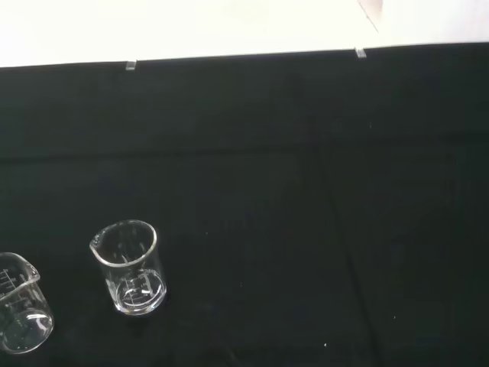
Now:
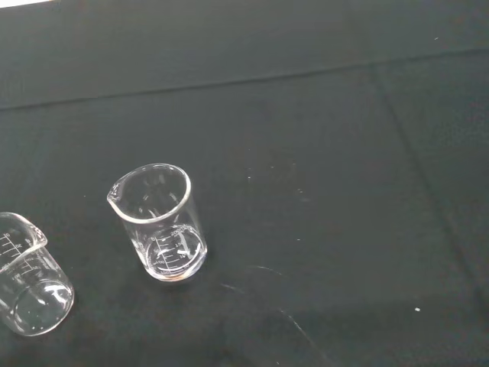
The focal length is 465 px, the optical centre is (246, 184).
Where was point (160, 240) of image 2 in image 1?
[128, 281]
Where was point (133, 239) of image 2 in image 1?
[107, 279]
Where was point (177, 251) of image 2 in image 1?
[141, 290]
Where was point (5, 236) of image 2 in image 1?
[4, 271]
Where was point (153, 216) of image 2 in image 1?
[125, 261]
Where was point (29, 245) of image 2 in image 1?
[23, 280]
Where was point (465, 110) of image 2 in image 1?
[384, 188]
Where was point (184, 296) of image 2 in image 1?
[144, 328]
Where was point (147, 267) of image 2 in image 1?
[116, 302]
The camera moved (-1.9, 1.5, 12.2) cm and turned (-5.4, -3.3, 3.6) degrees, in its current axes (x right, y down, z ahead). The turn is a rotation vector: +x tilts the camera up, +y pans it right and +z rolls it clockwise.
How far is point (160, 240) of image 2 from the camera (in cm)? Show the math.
In image 1: (128, 281)
Lens distortion: small
Without the rotation = (128, 281) rotated by (5.4, 3.3, -3.6) degrees = (162, 241)
Parallax in x = 162 - 160 = 2 px, too small to triangulate
Depth ~ 39.4 cm
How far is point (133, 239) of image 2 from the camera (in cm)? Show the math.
In image 1: (107, 279)
Lens distortion: small
Without the rotation = (107, 279) rotated by (5.4, 3.3, -3.6) degrees = (142, 240)
Parallax in x = 142 - 133 = 9 px, too small to triangulate
Depth ~ 39.9 cm
